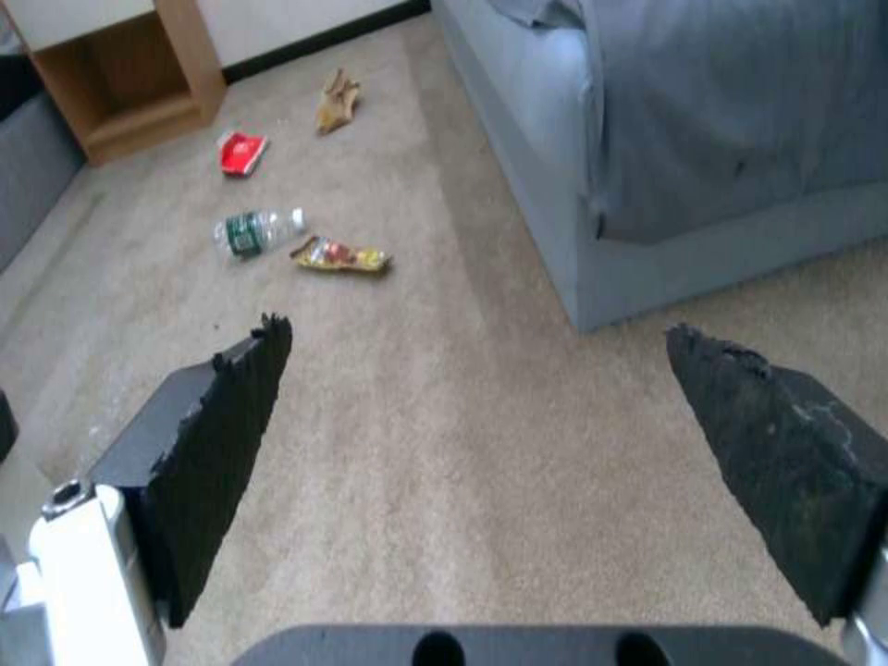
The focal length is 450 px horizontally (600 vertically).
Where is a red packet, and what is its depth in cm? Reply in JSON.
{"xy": [241, 149], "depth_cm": 118.9}
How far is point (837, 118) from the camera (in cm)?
43.1
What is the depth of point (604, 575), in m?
0.43
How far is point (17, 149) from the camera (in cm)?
125.0
